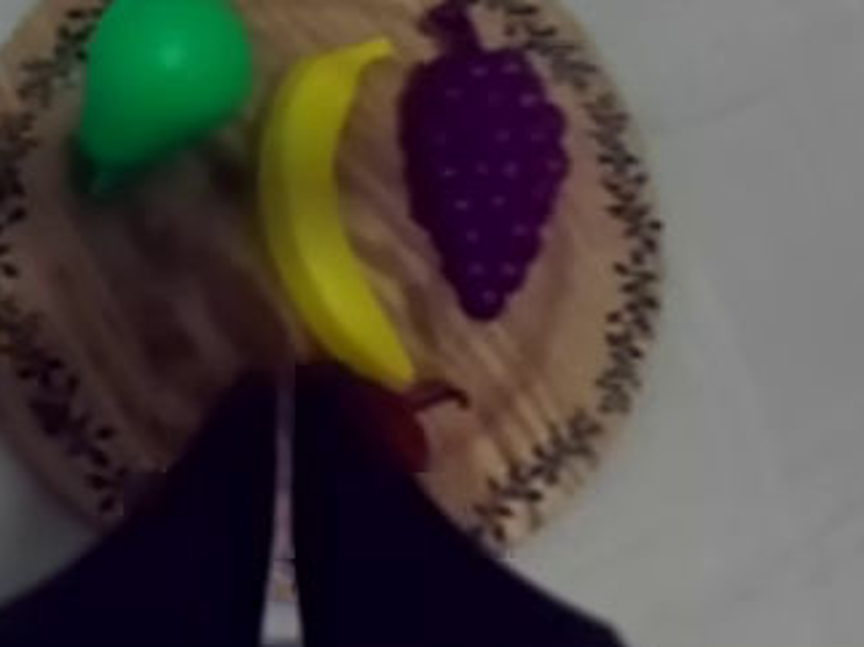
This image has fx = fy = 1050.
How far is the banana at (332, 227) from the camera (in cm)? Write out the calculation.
Real size ≈ 12.3 cm
Opposite edges: (320, 56), (343, 364)
Apparent size = √((343 − 320)² + (364 − 56)²) = 309 px
Distance from the camera = focal length × real size / apparent size = 1050 × 12.3 / 309 = 41.8 cm
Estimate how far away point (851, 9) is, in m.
0.524
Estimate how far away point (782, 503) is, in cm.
45.9
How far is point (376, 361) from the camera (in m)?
0.401
